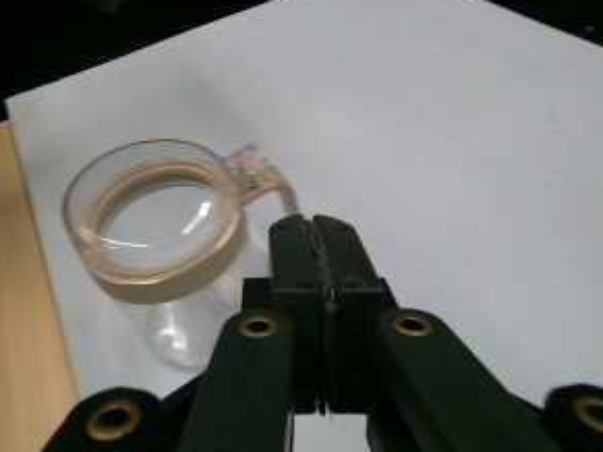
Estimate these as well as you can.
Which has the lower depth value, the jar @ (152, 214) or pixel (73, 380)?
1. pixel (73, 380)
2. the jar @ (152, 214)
2. the jar @ (152, 214)
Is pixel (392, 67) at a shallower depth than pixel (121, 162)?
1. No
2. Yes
1. No
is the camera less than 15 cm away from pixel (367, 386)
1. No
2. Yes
2. Yes
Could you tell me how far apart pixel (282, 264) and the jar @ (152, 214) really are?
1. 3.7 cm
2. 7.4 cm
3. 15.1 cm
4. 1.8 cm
3. 15.1 cm
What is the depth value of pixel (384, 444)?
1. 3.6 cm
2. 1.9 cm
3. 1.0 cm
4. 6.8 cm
4. 6.8 cm
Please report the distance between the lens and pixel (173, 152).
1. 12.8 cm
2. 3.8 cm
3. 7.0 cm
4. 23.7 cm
4. 23.7 cm
